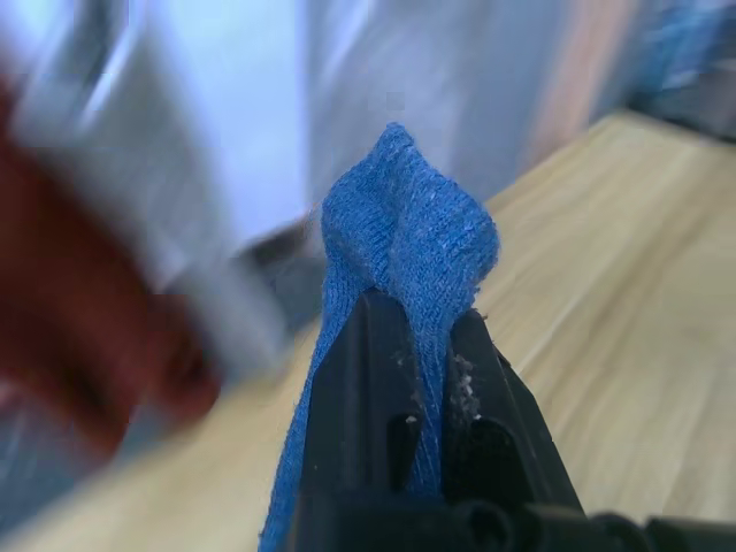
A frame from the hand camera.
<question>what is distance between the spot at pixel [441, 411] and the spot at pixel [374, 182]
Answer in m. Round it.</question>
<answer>Estimated: 0.06 m.</answer>
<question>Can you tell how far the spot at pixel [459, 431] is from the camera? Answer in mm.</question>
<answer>About 65 mm.</answer>
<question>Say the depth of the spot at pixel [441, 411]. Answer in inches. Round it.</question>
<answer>Roughly 3 in from the viewpoint.</answer>
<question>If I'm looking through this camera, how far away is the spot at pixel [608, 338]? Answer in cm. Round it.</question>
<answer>It's about 29 cm away.</answer>
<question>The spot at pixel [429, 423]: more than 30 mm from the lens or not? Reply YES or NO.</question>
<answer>YES</answer>
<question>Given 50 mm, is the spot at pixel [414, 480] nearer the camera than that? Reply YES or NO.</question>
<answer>NO</answer>
